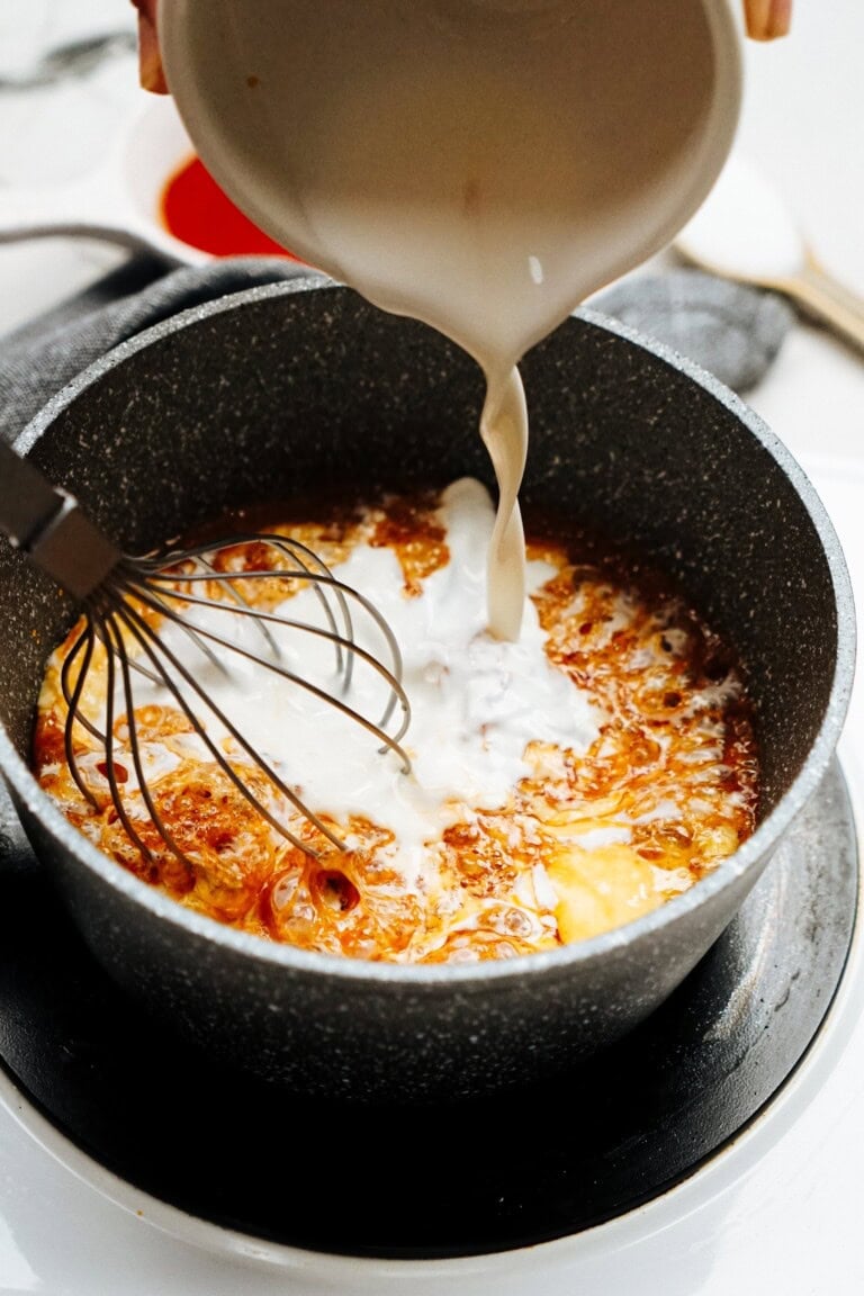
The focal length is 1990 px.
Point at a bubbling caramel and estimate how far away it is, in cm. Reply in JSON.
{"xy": [489, 750], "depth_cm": 45.0}
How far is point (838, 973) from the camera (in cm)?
42.4
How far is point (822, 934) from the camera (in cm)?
43.0
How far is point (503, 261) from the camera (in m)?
0.404
